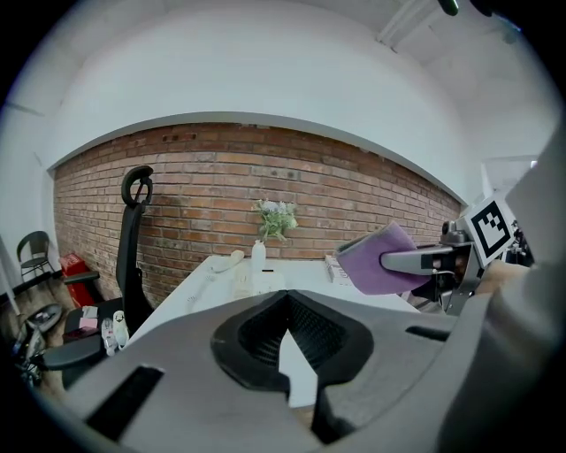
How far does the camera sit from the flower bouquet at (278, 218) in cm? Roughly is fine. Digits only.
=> 54
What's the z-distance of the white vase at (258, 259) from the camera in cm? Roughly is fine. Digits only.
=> 56
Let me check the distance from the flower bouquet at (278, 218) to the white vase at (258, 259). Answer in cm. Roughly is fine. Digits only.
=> 20
